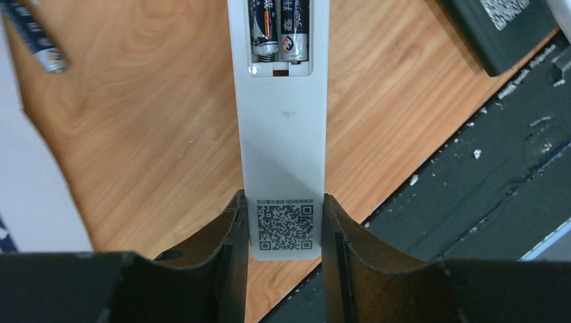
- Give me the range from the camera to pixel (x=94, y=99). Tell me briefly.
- 14.8 cm.
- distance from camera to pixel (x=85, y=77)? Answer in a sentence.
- It's about 14.4 cm away.
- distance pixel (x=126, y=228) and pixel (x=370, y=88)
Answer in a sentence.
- It comes to 16.6 cm.
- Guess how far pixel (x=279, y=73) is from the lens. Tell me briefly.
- Depth: 10.8 cm.
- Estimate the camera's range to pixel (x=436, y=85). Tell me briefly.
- Around 16.7 cm.
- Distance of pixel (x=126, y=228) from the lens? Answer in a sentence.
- I'd say 17.6 cm.
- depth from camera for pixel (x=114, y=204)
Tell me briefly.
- About 16.9 cm.
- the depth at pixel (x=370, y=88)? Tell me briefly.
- About 16.3 cm from the camera.
